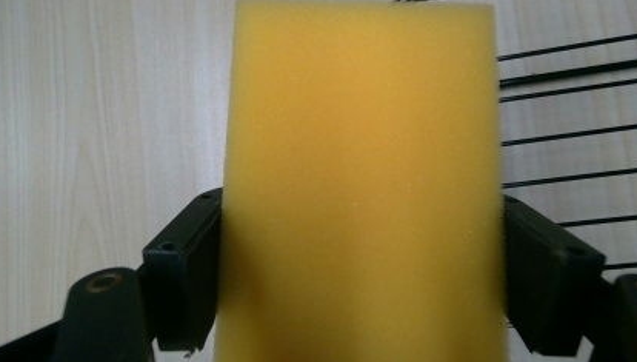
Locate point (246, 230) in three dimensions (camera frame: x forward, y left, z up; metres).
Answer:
(0.069, 0.015, -0.010)

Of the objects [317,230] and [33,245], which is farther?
[33,245]

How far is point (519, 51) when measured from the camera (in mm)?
172

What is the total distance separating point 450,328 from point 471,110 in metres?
0.04

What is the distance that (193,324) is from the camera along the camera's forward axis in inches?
2.48

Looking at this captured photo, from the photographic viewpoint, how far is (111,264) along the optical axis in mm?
186

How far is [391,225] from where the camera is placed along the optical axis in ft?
0.22

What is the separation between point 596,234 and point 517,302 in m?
0.13

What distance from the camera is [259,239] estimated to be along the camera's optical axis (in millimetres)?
69

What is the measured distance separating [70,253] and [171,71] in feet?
0.39

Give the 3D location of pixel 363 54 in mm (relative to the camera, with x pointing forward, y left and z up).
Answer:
(72, -10, 27)

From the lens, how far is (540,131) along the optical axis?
166 mm

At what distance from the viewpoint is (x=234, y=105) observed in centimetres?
7.5

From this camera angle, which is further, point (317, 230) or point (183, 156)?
point (183, 156)

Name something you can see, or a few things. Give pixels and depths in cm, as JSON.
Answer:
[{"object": "sponge", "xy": [363, 181], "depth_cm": 6.8}]

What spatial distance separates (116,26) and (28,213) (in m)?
0.12

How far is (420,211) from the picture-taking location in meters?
0.07
